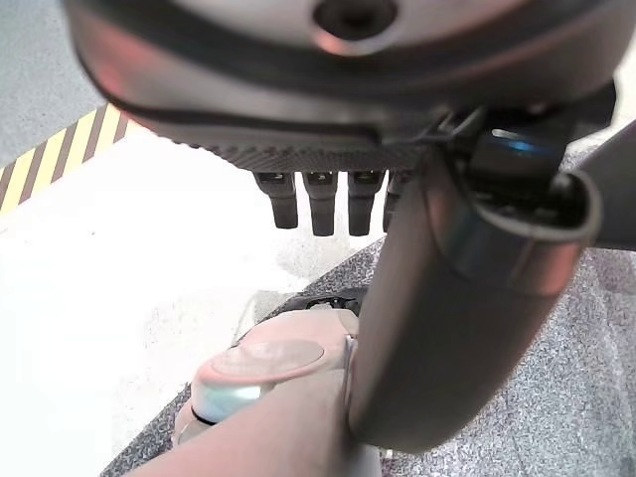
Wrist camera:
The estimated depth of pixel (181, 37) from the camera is 0.044m.
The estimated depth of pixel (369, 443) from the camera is 0.101m.
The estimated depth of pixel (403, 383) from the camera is 0.074m.
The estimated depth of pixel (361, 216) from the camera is 0.185m.
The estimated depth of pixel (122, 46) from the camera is 0.045m.
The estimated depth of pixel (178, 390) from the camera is 0.437m.
